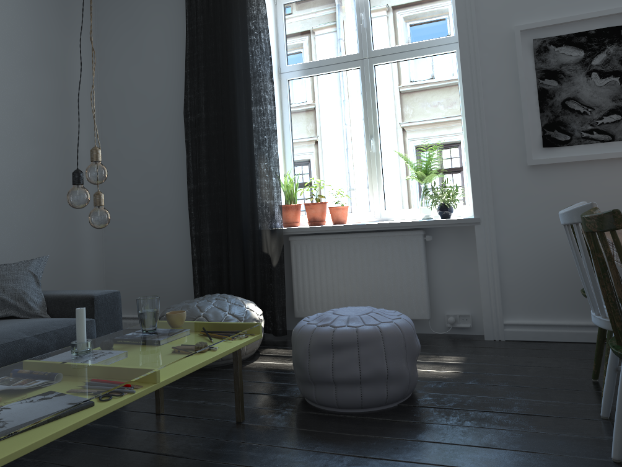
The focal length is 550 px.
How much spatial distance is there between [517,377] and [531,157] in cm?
134

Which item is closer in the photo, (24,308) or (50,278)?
(24,308)

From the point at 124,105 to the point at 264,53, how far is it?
4.83ft

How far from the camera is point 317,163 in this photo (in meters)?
4.47

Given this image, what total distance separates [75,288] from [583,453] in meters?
3.82

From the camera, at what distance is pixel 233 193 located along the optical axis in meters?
4.08

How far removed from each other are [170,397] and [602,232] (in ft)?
7.11

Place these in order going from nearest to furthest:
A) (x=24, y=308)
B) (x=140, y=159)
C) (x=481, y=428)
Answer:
(x=481, y=428)
(x=24, y=308)
(x=140, y=159)

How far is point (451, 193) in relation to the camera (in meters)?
3.72

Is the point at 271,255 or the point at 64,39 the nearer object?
the point at 271,255

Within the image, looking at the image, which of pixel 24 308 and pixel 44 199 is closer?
pixel 24 308

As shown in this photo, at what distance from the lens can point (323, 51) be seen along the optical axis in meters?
4.39

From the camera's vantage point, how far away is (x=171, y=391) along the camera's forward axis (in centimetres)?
294

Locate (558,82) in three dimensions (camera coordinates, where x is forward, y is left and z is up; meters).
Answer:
(3.28, -1.53, 0.93)

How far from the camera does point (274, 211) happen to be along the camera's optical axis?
3924mm

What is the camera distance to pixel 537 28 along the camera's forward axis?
130 inches

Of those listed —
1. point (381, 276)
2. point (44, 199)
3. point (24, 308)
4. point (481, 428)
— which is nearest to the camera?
point (481, 428)

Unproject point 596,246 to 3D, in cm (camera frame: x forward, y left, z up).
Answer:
(151, -79, -3)

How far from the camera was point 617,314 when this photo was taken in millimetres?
1513

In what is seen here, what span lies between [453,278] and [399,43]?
6.06 feet

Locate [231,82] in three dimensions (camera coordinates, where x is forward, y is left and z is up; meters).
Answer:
(4.04, 0.61, 1.14)

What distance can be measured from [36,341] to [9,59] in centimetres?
232

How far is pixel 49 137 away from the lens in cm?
426
